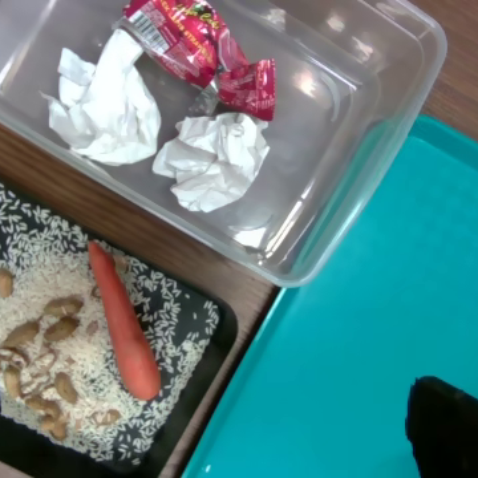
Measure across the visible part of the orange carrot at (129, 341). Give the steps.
Actual size ≈ 12.6 cm
Edges: (96, 243), (148, 398)
Size in pixels = √((148 - 96)² + (398 - 243)²) = 163 px
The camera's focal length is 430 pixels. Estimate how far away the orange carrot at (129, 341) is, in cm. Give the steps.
Depth = focal length · actual size / size in pixels = 430 · 12.6 / 163 = 33.2 cm
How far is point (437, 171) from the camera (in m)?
0.362
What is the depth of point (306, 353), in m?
0.364
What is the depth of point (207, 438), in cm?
35.8
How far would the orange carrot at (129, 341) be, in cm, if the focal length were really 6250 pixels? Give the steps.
Depth = focal length · actual size / size in pixels = 6250 · 12.6 / 163 = 483.1 cm
